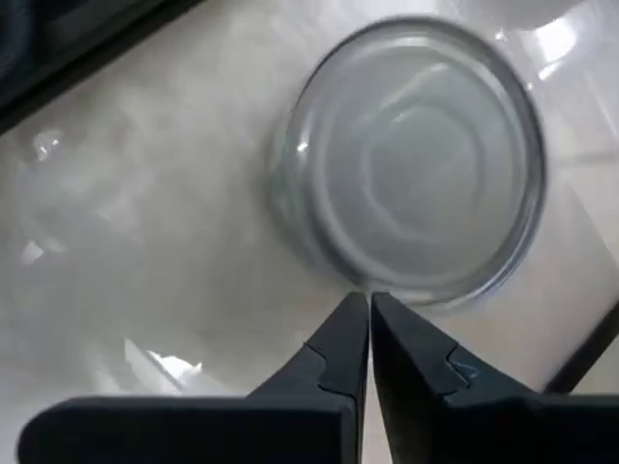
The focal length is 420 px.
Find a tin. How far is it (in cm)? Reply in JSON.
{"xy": [412, 160], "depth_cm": 14.9}
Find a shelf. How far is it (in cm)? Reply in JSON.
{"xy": [212, 219], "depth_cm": 13.5}
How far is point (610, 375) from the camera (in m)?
0.191
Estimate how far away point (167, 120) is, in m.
0.130
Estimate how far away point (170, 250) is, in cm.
13.2
